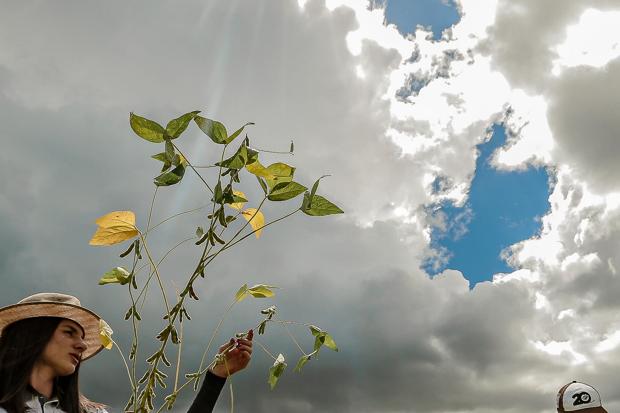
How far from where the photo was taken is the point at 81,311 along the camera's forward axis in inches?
124

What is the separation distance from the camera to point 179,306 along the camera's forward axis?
5.89 feet

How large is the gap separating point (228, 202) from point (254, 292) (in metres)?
0.33

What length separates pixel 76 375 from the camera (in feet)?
10.4

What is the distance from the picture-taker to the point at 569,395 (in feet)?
12.2

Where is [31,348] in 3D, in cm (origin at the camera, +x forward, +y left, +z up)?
(298, 114, -62)

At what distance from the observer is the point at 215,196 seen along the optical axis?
1718mm

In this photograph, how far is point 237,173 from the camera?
5.60ft

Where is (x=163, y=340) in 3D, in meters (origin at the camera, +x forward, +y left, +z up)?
(1.81, 0.37, -0.36)

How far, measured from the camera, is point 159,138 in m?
1.68

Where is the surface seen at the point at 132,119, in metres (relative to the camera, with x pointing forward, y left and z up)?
(1.65, 0.38, 0.18)

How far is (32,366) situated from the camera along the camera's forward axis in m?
2.94

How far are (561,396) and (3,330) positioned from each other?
118 inches

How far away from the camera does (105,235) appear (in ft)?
5.64
